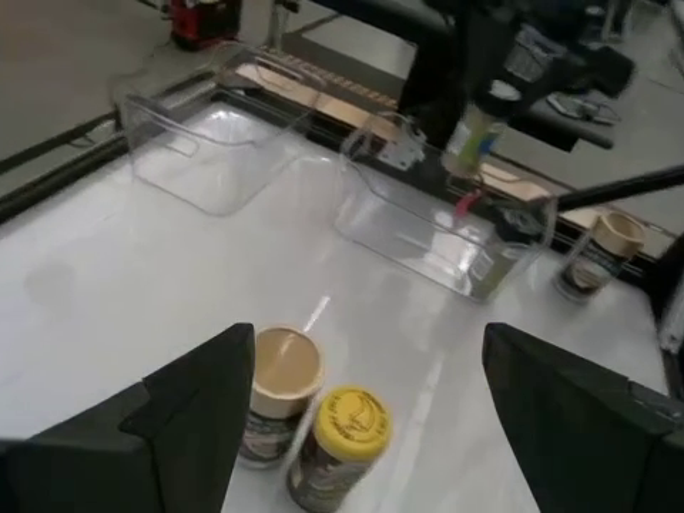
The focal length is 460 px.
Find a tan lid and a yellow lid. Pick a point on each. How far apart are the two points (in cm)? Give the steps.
Tan lid: at (288, 358), depth ≈ 30.6 cm
Yellow lid: at (351, 429), depth ≈ 28.1 cm
Difference in the image plane ≈ 5.6 cm
Depth difference = 30.6 − 28.1 = 2.5 cm
Distance = √(difference in the image plane² + depth difference²) = √(5.6² + 2.5²) = 6.1 cm
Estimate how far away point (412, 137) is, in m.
0.704
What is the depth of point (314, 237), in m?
0.572
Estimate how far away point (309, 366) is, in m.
0.306
